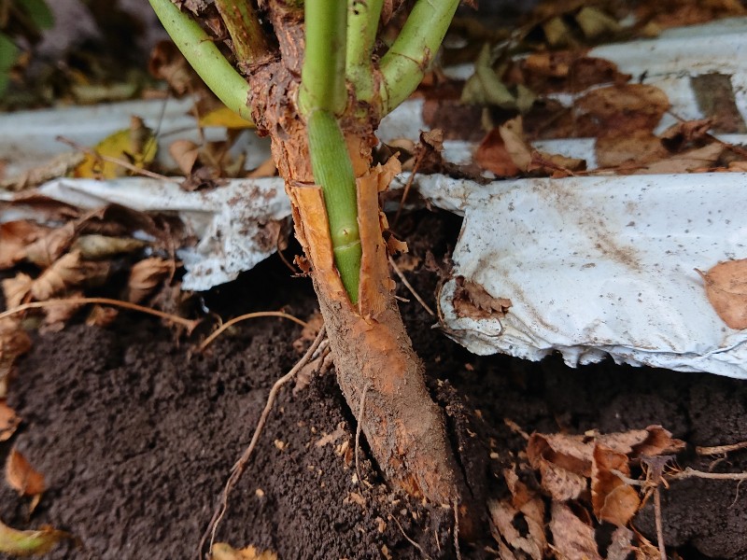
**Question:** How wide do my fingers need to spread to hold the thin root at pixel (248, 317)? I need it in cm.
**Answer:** 0.2 cm

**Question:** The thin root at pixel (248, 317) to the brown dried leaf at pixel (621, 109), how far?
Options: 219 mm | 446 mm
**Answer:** 219 mm

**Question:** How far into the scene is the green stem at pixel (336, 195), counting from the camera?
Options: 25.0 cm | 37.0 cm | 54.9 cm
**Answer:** 25.0 cm

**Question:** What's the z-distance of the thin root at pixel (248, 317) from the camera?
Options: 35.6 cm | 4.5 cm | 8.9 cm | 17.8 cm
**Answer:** 35.6 cm

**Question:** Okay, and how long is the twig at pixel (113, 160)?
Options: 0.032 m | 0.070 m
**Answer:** 0.070 m

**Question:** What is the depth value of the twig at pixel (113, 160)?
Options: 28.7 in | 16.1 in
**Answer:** 16.1 in

